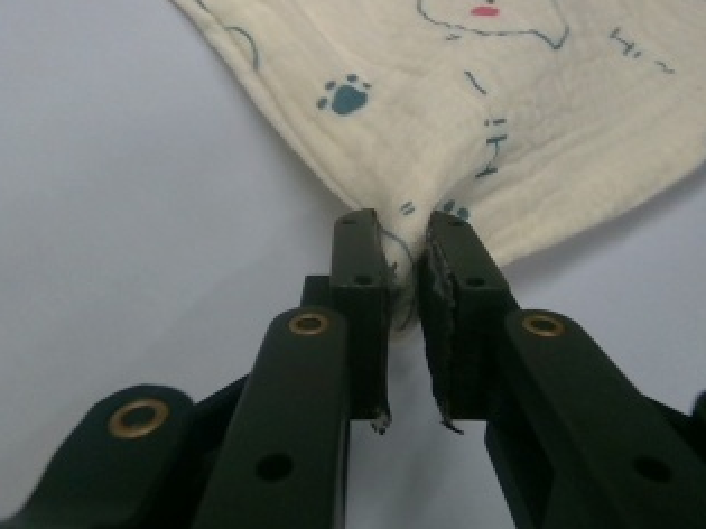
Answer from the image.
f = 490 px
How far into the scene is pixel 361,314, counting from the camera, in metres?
0.081
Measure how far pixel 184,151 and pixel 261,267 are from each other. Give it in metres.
0.043
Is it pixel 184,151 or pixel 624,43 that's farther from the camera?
pixel 624,43
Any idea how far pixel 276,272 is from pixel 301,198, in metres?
0.023
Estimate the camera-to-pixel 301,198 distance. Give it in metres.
0.136
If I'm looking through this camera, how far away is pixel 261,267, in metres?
0.126
